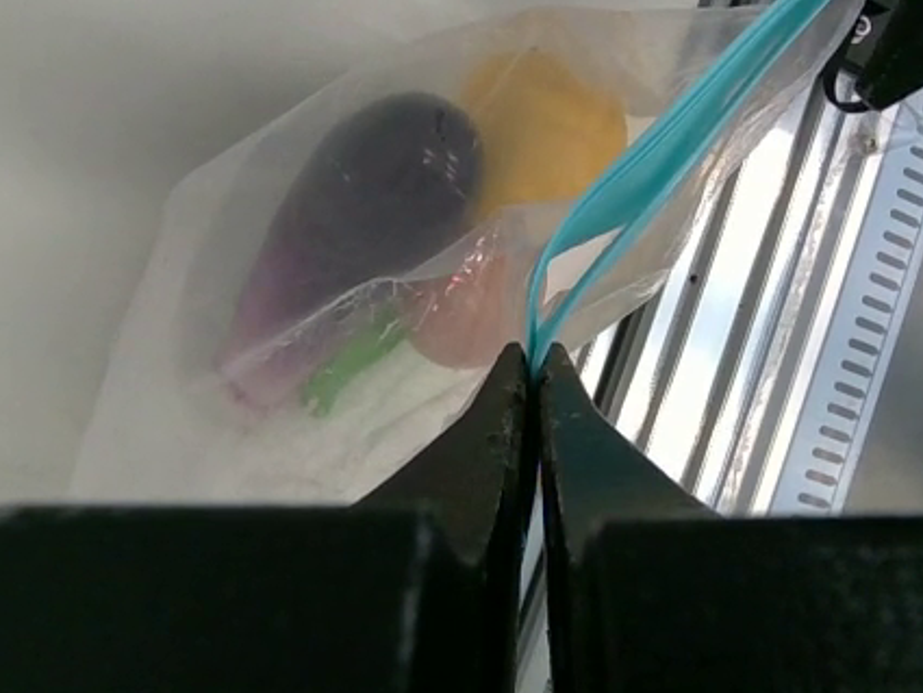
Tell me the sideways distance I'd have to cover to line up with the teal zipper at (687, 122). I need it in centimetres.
right 2.7 cm
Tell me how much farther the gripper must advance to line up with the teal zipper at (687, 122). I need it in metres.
0.030 m
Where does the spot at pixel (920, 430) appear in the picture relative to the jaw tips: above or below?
below
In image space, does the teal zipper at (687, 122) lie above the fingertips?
yes
